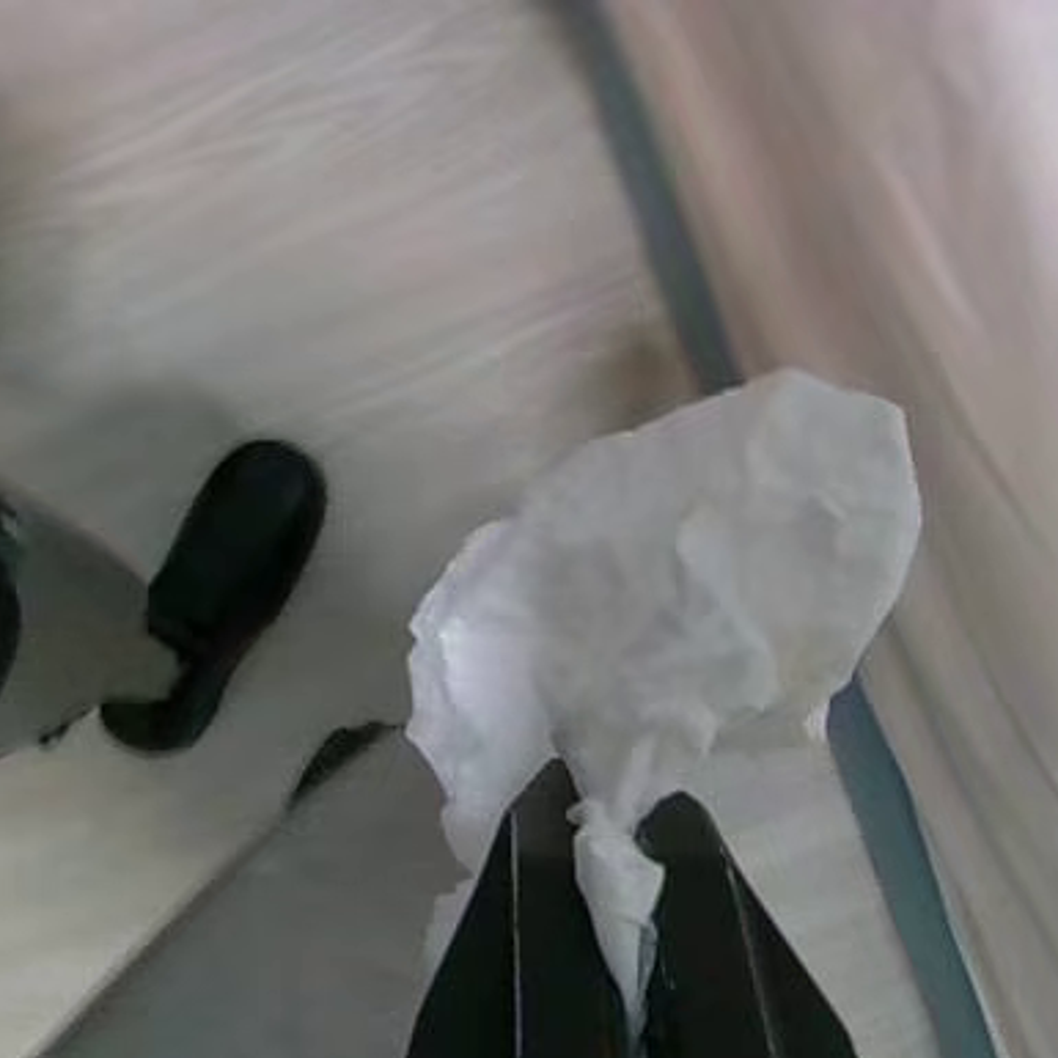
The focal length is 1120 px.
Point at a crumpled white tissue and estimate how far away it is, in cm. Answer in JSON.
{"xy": [680, 592], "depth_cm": 9.6}
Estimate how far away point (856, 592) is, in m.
0.097
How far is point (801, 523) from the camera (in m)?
0.099
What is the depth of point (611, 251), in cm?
60.1
